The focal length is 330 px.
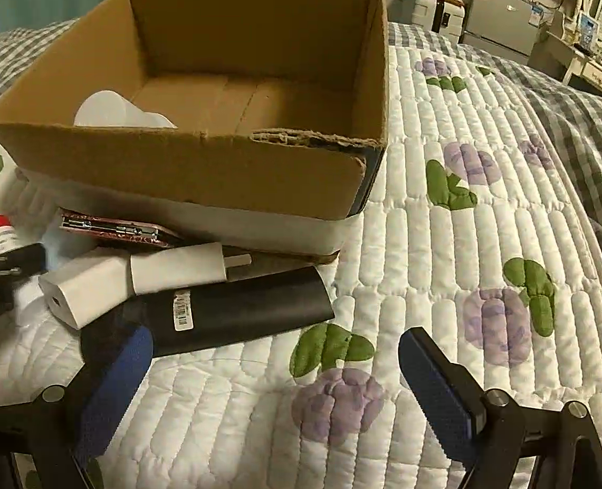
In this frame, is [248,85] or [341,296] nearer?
[341,296]

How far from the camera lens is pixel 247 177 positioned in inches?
4.93

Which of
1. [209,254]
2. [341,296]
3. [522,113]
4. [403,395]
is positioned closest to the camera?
[403,395]

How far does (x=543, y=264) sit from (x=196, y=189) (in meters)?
0.197

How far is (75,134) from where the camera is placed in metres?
0.110

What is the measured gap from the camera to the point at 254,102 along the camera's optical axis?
263 mm

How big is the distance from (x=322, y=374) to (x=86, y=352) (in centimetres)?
13.1

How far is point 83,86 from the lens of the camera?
18.9 cm

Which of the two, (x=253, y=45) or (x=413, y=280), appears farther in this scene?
(x=253, y=45)

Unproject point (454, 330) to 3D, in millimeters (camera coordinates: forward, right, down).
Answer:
(156, 82, 46)

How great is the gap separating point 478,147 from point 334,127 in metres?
0.118

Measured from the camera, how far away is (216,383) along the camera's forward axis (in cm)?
15.4

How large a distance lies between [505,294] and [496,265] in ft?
0.063

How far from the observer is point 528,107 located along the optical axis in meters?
0.239

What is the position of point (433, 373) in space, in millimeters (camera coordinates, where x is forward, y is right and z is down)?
(85, 40, 38)

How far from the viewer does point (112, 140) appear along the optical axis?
0.112 m

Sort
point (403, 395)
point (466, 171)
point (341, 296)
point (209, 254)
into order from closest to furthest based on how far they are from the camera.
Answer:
point (403, 395)
point (209, 254)
point (341, 296)
point (466, 171)

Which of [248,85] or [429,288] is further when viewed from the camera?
[248,85]

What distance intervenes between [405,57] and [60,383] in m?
0.426

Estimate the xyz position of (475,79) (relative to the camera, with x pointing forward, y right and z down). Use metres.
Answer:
(0.285, 0.194, -0.177)

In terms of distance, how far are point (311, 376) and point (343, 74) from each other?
0.246 meters

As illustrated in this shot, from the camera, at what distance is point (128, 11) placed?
20.4 centimetres

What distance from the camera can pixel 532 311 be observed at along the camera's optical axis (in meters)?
0.144
